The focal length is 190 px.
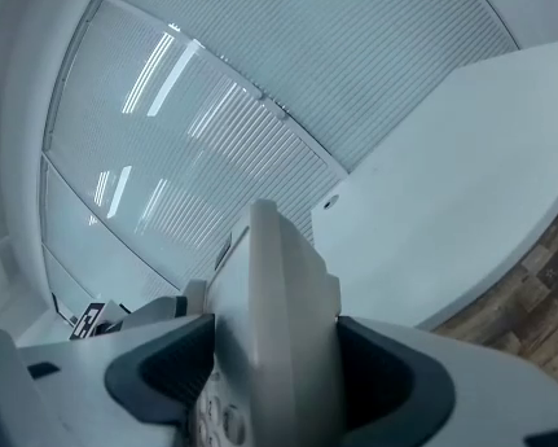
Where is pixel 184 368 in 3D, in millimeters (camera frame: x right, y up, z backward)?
(-42, -66, -72)

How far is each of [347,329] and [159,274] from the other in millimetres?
1253

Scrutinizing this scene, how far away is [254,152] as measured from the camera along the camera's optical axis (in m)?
0.720

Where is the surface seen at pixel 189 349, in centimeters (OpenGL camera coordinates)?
(-4.0, -5.7, -7.6)

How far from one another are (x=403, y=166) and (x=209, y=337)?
20.40 inches

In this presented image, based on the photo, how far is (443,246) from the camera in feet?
0.703

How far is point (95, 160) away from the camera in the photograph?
0.790 m

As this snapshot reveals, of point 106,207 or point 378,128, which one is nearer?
point 378,128

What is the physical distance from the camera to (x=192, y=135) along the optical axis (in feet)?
2.325

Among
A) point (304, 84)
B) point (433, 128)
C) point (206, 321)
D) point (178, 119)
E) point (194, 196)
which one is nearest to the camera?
point (206, 321)

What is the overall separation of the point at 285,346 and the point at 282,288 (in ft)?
0.076

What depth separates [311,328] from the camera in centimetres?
8.2

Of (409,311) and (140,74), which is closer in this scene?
(409,311)

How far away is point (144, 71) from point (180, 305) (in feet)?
3.279

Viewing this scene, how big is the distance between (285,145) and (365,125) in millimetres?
307

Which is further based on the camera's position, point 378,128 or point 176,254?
point 176,254

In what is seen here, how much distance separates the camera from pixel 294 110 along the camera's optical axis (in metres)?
0.641

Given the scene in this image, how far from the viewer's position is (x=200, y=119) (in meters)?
0.681

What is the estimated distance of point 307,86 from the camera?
1.967 ft

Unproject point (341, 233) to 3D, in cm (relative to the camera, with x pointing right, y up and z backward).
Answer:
(15.0, -2.5, -46.2)

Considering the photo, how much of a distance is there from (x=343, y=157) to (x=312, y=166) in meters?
0.122

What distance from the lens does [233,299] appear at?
0.092 meters

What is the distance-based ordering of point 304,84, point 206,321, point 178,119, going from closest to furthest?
1. point 206,321
2. point 304,84
3. point 178,119
